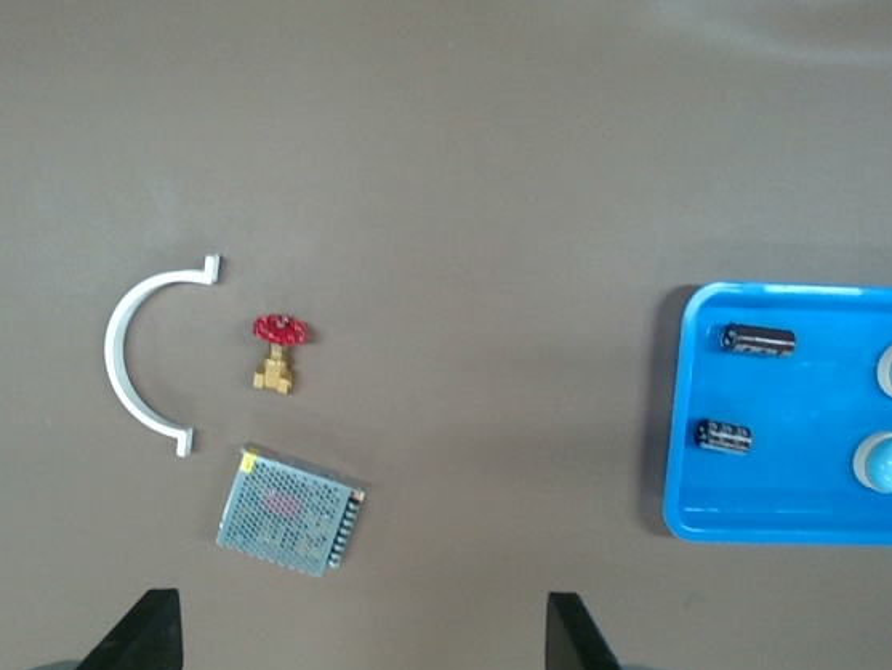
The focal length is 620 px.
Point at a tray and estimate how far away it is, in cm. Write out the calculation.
Pixel: (807, 404)
Edge pixels: (786, 543), (789, 286)
Size in pixels = sqrt((789 - 786)^2 + (543 - 286)^2) = 257 px
Actual size ≈ 26.2 cm
Distance = focal length * actual size / size in pixels = 620 * 26.2 / 257 = 63.2 cm
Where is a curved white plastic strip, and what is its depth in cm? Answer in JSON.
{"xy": [207, 276], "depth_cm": 59.4}
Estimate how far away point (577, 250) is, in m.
0.617
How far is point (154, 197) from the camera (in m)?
0.598
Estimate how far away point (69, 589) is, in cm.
65.2
